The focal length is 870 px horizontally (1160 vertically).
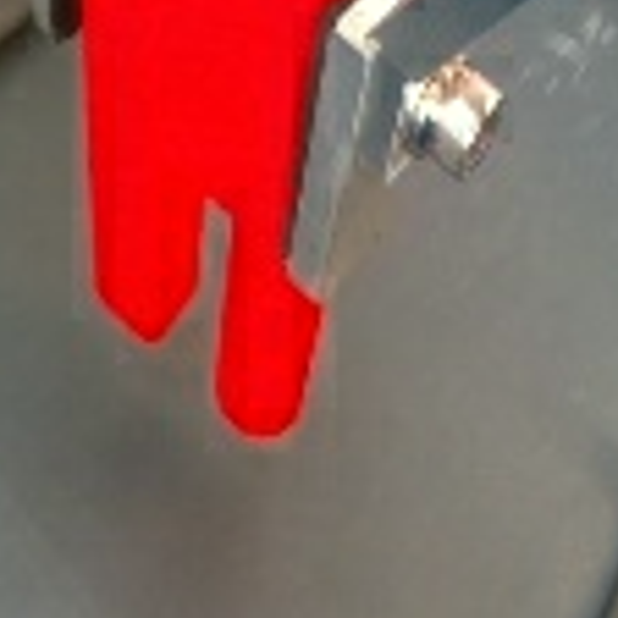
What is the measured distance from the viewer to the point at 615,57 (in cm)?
30.8

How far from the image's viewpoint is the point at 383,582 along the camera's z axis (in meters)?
0.212

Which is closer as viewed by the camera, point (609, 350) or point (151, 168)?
point (151, 168)

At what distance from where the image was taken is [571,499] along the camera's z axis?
0.756 ft

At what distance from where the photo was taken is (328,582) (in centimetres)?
20.9

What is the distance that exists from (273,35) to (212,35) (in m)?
0.013

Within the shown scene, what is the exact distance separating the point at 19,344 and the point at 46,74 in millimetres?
78

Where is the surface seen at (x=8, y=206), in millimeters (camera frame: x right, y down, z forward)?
(-87, -22, 241)

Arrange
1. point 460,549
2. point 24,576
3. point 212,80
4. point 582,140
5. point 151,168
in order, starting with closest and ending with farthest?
point 212,80 < point 151,168 < point 24,576 < point 460,549 < point 582,140

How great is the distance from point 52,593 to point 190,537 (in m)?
0.034

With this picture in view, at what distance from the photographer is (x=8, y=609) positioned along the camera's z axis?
192mm

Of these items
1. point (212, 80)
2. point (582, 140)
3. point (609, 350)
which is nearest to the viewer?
point (212, 80)

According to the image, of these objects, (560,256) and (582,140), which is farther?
(582,140)

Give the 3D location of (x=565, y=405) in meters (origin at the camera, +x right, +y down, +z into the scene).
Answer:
(0.066, 0.019, 0.242)

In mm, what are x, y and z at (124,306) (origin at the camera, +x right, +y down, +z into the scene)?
(-40, 0, 184)

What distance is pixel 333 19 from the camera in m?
0.108

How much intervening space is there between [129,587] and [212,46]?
0.348 feet

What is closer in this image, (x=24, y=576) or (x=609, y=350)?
(x=24, y=576)

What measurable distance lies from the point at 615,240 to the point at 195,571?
14.6 cm

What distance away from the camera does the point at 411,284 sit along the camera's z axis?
0.828 feet

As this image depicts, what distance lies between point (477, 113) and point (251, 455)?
4.99 inches

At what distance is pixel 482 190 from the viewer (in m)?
0.272

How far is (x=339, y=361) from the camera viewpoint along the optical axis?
0.236m
